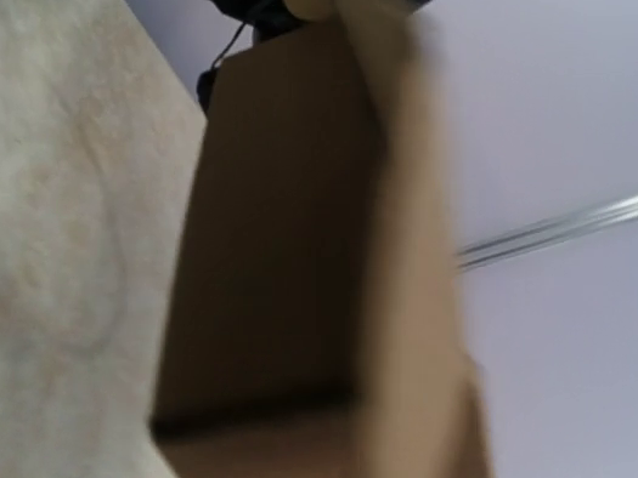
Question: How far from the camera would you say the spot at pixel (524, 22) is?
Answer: 28.9 in

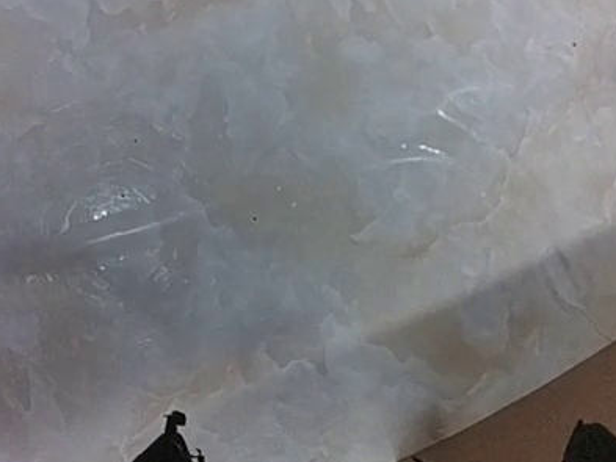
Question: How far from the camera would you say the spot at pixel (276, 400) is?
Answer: 7.7 in

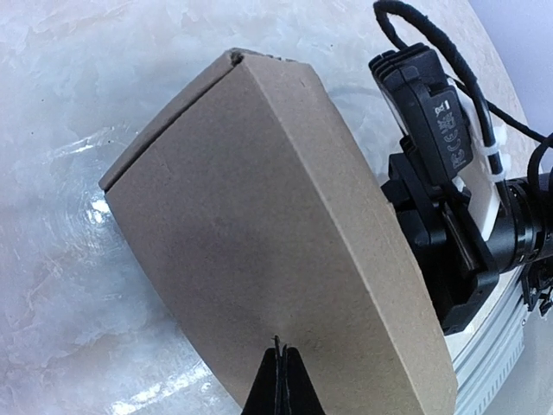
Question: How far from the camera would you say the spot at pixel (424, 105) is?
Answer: 3.6 in

